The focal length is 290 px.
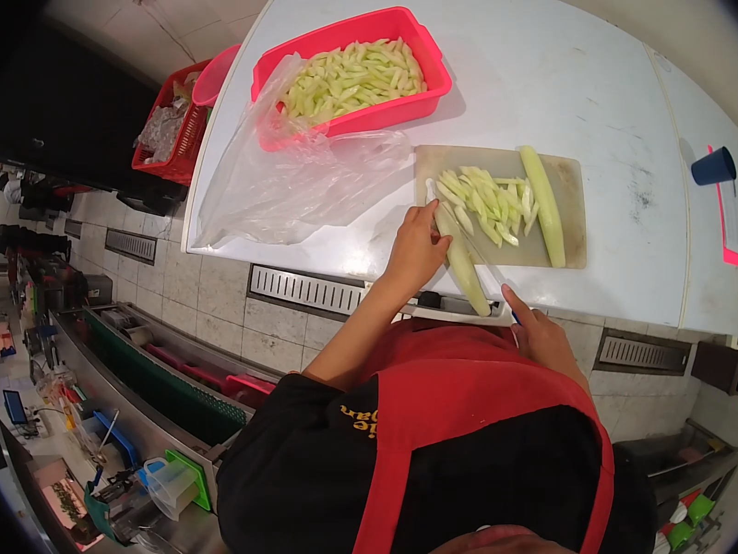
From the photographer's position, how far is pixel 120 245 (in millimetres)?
1848

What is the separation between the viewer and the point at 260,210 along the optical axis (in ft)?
1.378

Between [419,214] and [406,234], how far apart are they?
0.040m

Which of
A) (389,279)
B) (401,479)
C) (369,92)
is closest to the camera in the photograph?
(401,479)

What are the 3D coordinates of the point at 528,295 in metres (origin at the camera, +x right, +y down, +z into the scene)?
(0.255, 0.030, 0.407)

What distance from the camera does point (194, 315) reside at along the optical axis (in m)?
1.635

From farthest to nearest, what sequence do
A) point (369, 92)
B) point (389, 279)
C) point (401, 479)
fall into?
point (369, 92), point (389, 279), point (401, 479)

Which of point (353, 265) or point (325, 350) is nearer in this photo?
point (325, 350)

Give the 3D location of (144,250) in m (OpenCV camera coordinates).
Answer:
(-1.849, -0.222, 1.784)

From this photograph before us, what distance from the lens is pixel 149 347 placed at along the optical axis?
1.388m

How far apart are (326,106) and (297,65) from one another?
0.093 metres

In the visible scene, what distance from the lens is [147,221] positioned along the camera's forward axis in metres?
1.758

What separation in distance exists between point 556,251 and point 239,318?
1618mm

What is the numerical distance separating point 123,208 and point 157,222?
0.859 m

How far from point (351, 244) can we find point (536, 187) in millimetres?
312

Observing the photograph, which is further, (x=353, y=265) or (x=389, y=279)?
(x=353, y=265)

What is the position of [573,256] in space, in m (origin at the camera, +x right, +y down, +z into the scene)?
(0.334, -0.035, 0.379)

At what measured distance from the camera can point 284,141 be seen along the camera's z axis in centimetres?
35.8

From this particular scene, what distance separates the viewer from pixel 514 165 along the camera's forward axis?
395mm

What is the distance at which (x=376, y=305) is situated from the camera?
34.8 centimetres

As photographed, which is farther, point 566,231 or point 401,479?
point 566,231

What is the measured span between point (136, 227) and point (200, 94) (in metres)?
1.676

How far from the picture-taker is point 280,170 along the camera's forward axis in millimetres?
387
